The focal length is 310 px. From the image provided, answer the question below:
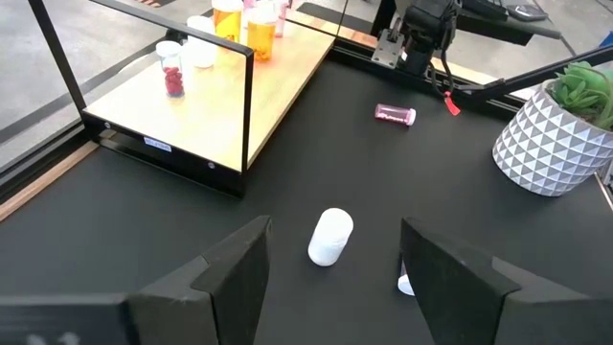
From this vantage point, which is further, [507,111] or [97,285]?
[507,111]

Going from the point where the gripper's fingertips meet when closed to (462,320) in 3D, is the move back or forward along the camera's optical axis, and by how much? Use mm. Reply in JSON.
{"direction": "back", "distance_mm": 39}

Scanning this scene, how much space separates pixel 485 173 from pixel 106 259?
0.507 metres

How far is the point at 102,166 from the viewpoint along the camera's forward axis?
356 millimetres

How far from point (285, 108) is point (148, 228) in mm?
224

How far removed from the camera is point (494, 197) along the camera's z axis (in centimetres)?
44.6

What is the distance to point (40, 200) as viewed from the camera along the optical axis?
313 mm

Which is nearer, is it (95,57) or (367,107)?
(367,107)

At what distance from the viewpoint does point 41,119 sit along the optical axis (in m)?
1.469

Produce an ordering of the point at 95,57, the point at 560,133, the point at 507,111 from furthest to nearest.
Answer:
1. the point at 95,57
2. the point at 507,111
3. the point at 560,133

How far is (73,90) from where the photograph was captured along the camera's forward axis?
0.330 metres

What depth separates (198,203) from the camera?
34.7cm

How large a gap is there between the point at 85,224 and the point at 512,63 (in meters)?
3.540

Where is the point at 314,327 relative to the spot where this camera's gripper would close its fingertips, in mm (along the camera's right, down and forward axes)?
(-5, 120, 172)

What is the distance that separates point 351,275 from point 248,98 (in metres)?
0.204

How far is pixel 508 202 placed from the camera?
0.445 m

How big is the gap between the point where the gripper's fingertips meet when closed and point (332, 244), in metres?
0.189

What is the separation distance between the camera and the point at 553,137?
412 millimetres

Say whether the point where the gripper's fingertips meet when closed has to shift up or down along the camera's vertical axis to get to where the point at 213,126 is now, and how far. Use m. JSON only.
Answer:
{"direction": "up", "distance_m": 0.077}

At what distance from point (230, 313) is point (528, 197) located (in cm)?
52.3

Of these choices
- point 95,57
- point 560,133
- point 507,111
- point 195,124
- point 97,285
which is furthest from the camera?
point 95,57

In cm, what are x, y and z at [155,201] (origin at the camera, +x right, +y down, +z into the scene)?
(-16.8, 2.9, 33.8)

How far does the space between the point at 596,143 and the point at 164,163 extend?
534 millimetres

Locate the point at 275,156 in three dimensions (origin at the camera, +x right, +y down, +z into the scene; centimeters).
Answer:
(-4.5, -2.5, 41.8)

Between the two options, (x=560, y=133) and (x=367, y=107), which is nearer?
(x=560, y=133)

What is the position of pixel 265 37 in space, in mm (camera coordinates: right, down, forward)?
(-65, -204, 460)

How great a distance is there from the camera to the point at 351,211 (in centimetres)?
38.0
